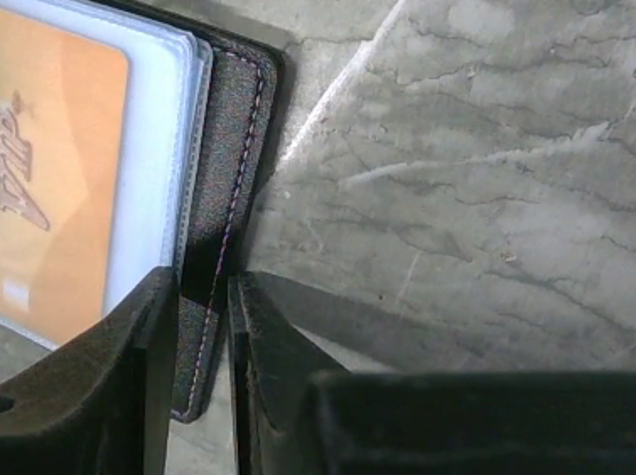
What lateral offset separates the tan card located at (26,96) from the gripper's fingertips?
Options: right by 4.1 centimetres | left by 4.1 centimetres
left by 4.1 centimetres
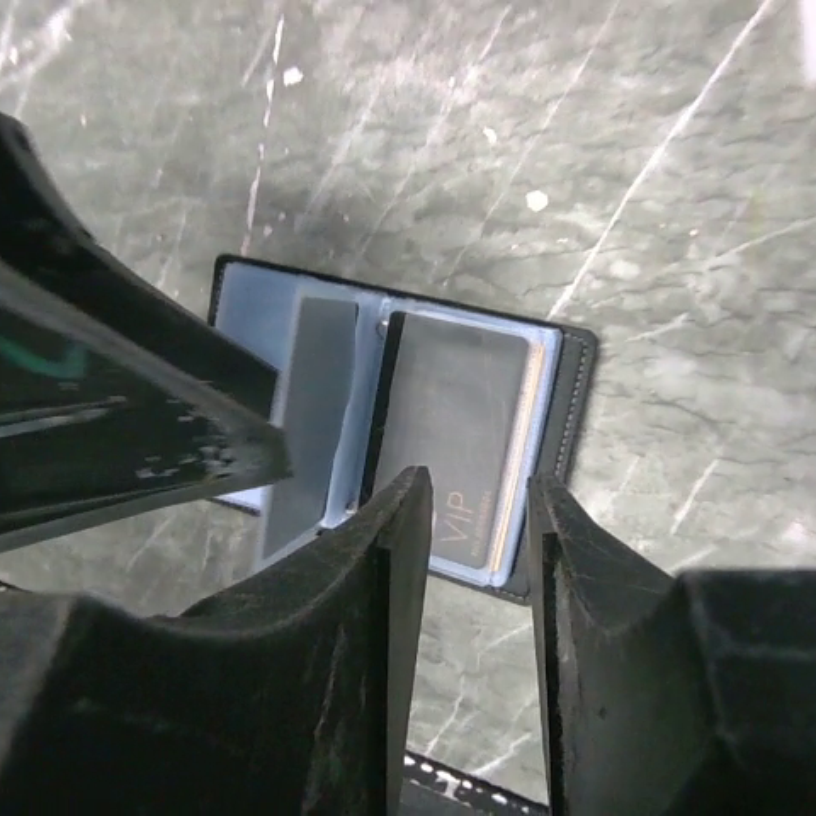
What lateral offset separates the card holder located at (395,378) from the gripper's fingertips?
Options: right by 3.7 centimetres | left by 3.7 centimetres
left by 3.7 centimetres
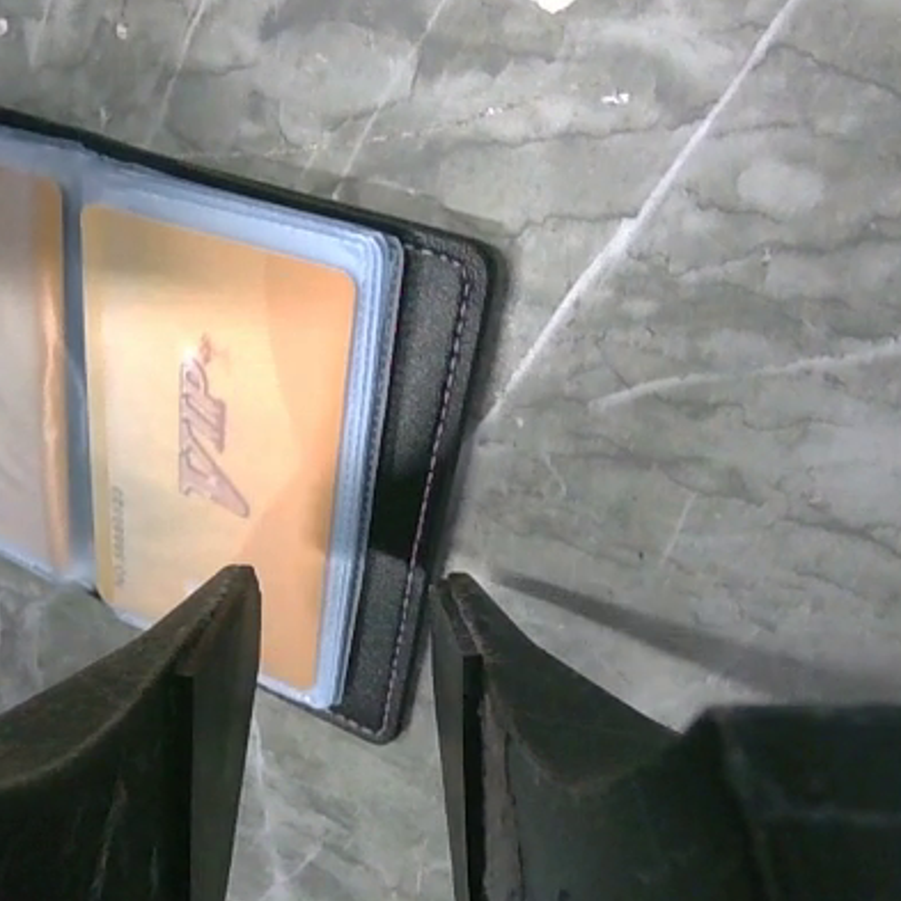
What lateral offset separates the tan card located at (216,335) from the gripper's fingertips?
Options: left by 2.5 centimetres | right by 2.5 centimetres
left by 2.5 centimetres
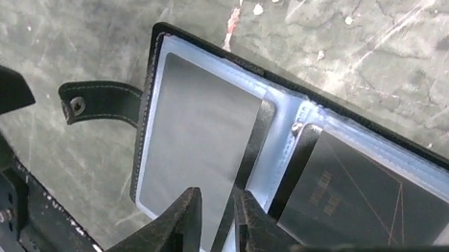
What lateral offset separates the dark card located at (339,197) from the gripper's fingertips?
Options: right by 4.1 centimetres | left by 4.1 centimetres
right by 4.1 centimetres
